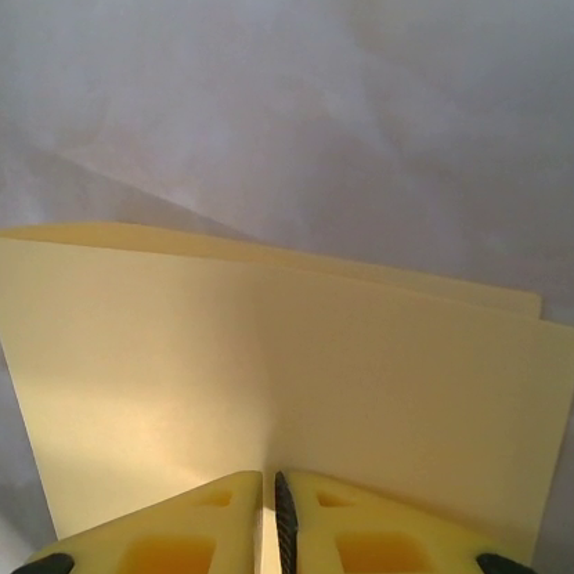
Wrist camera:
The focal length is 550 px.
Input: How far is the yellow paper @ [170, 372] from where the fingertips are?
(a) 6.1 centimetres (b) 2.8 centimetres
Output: b
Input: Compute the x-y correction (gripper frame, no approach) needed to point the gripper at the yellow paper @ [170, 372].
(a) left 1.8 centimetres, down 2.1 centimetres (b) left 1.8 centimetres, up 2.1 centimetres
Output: b
